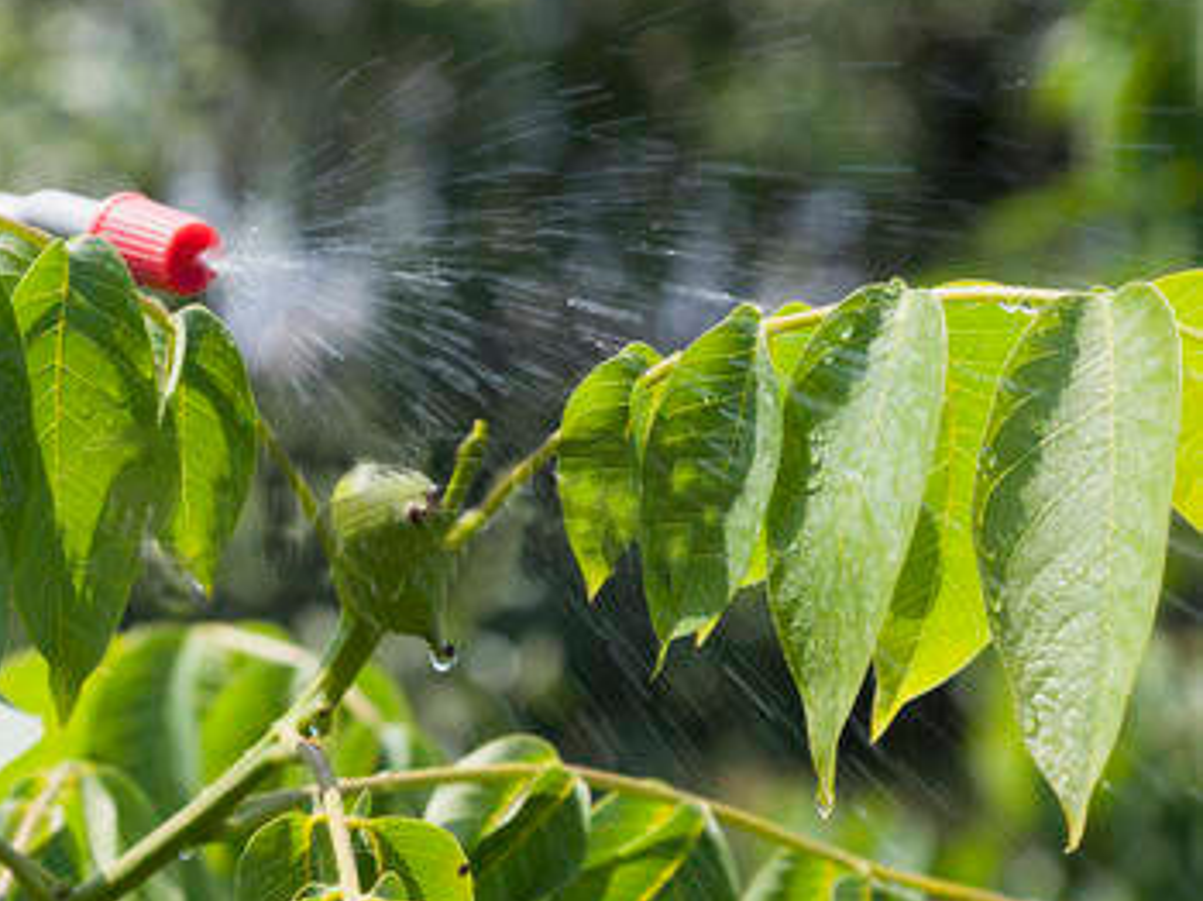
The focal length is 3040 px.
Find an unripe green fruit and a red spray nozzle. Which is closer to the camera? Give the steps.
Unripe green fruit: at (390, 551), depth ≈ 61.2 cm
Red spray nozzle: at (125, 228), depth ≈ 67.9 cm
Comparison: 61.2 < 67.9
Answer: unripe green fruit
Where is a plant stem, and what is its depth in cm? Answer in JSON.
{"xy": [682, 799], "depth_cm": 70.0}
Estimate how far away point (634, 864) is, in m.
0.699
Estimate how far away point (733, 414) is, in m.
0.603
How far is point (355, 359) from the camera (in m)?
0.845
